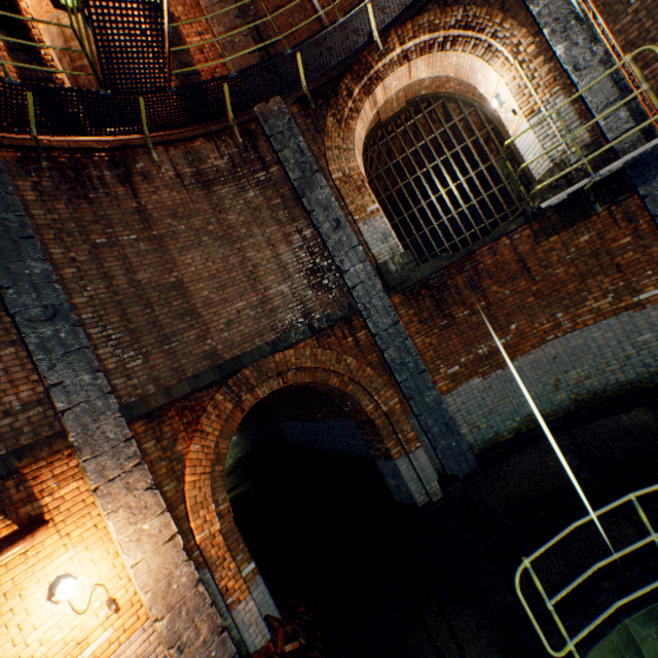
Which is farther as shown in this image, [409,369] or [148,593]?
[409,369]

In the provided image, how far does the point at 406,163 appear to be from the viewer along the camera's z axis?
1370 centimetres

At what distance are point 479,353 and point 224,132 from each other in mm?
7536

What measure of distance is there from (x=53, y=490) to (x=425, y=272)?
23.8 ft

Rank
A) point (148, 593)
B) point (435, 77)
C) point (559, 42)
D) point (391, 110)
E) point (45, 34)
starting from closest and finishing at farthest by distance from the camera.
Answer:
point (148, 593) < point (559, 42) < point (45, 34) < point (435, 77) < point (391, 110)

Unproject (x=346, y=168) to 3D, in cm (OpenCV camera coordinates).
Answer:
(41, -363, 742)

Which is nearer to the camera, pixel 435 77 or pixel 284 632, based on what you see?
pixel 284 632

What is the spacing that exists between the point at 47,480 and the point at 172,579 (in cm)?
214

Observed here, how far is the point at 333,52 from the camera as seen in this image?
23.3 ft

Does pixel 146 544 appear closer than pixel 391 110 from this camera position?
Yes

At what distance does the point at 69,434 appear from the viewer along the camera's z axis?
4469 millimetres

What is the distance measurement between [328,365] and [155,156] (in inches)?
220

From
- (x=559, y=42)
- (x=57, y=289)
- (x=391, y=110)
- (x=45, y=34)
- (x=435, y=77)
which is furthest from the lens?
(x=391, y=110)

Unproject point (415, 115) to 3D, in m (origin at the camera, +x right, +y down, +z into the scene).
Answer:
(2.79, -6.86, 10.58)

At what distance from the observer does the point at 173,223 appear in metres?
6.61

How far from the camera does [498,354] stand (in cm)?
717

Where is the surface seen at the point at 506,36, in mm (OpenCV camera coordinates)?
(3392, -5595, 6293)

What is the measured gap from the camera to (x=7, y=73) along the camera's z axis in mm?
4758

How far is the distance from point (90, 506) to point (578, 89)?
34.1 feet

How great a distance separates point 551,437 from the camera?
6.85 metres

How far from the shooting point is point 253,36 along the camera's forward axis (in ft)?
24.8

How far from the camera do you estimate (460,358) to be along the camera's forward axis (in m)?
7.28

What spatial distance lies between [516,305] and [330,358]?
4.13 metres
